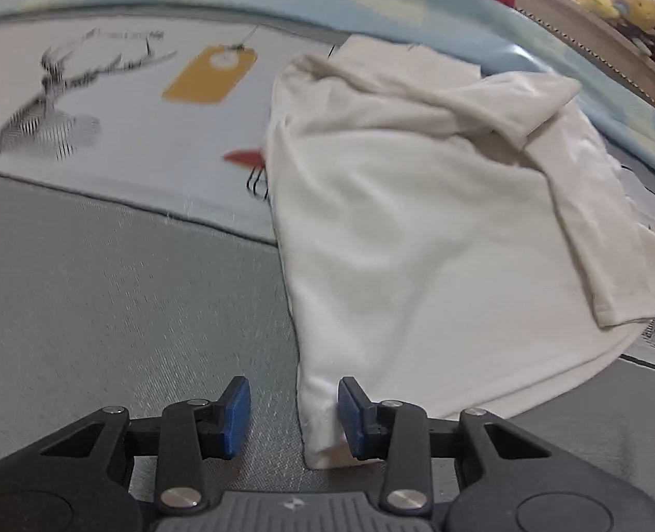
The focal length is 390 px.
Please determine how far apart the spot at pixel (329, 72) and the spot at pixel (491, 294) are. Answer in centimetres. No need to be exact. Write numbers in words.
Answer: twenty-five centimetres
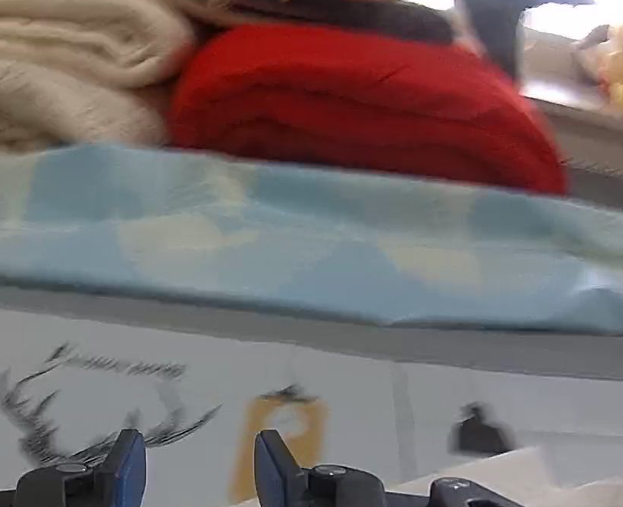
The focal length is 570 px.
Please determine how far apart the spot at pixel (443, 188) and the spot at pixel (249, 65) are. Answer in centimetres. No need to be exact. Write numbers in words.
Answer: thirty centimetres
